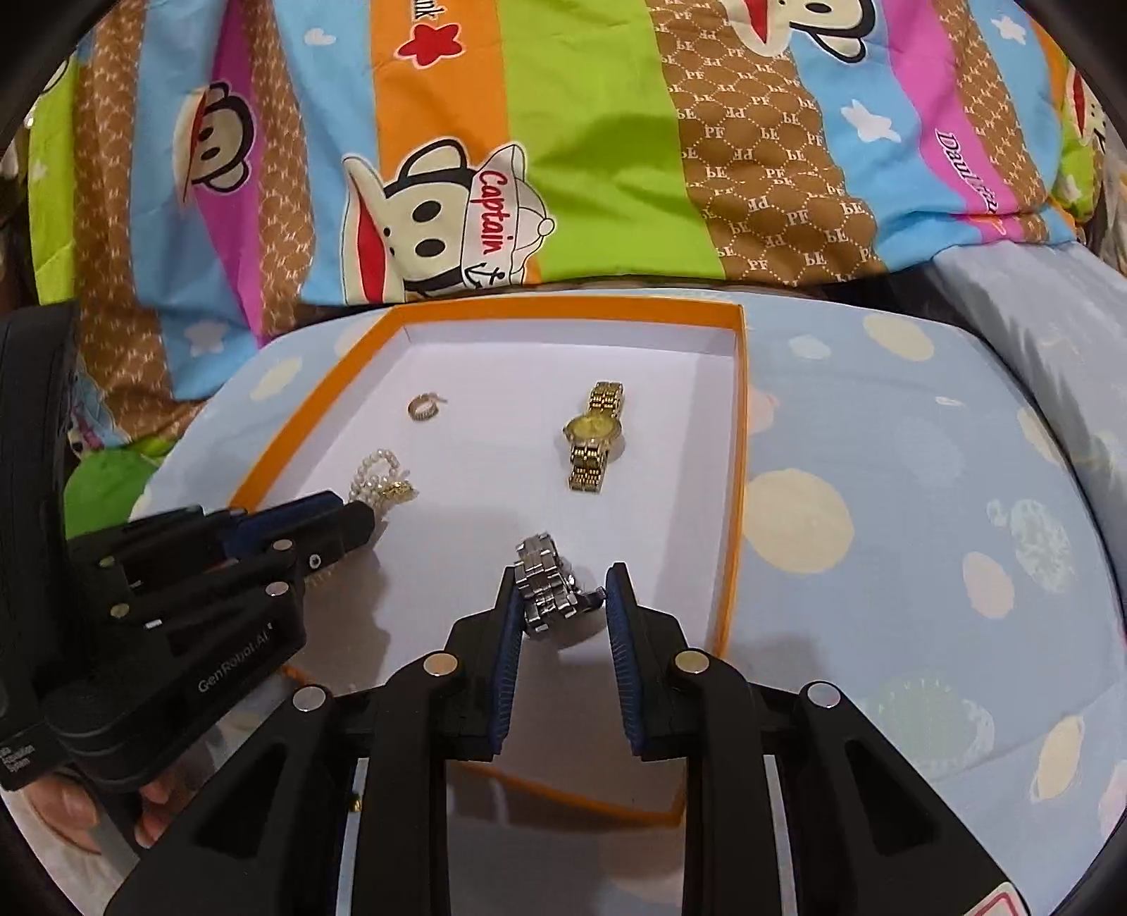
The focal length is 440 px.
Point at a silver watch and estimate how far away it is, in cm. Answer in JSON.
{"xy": [546, 580], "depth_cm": 12.8}
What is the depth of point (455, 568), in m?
0.156
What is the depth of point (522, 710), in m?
0.119
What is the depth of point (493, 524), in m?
0.166
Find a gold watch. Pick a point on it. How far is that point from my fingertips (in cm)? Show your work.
Where the fingertips would meet: at (570, 594), depth ≈ 12.9 cm
Gold watch: at (592, 434), depth ≈ 17.4 cm
Ahead = object depth − fingertip depth = 17.4 − 12.9 = 4.5 cm
Right of the fingertips ≈ 0.9 cm
Down from the fingertips ≈ -5.2 cm
Straight-line distance = √(ahead² + right² + down²) = √(4.5² + 0.9² + (-5.2)²) = 6.9 cm
